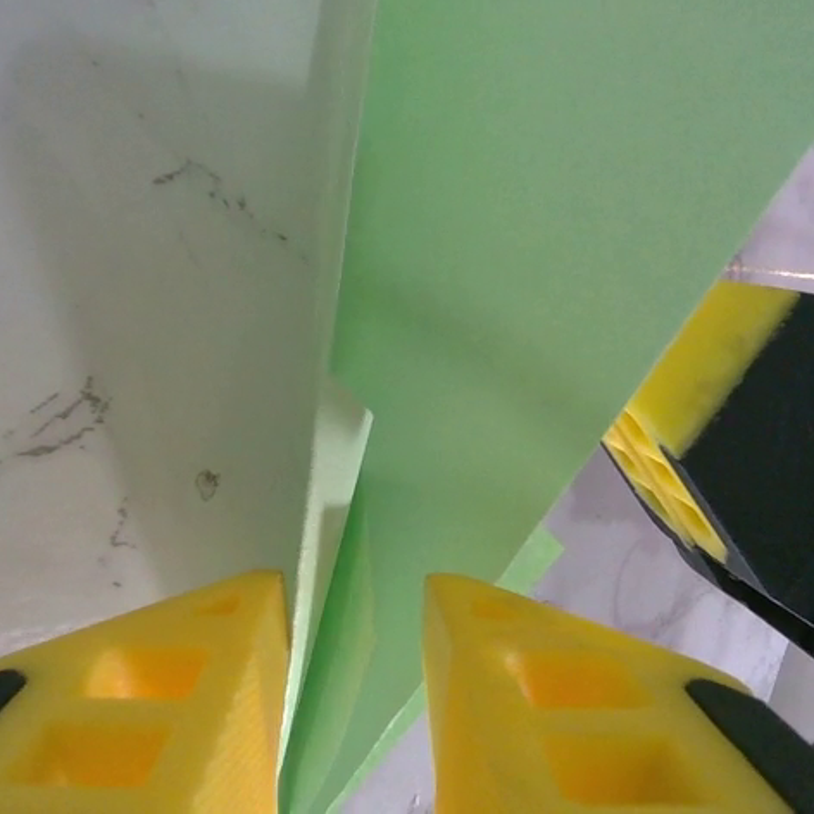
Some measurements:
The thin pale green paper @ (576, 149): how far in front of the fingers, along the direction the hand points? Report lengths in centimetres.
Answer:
2.5 centimetres.
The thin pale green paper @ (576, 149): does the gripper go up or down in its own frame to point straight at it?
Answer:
Up.
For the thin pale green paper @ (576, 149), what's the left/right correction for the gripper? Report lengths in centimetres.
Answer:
2.8 centimetres right.
